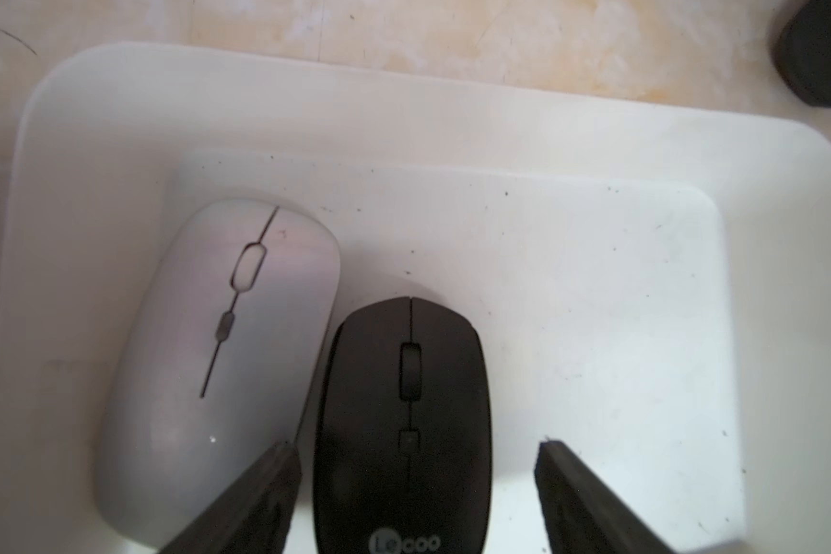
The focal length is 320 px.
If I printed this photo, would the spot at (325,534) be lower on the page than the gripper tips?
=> Yes.
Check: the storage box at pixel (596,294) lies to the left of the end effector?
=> No.
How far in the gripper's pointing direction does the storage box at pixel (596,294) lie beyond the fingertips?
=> About 63mm.
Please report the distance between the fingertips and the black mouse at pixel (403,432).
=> Something like 8mm.
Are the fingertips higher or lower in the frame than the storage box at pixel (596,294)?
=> In the frame, the fingertips appear lower than the storage box at pixel (596,294).
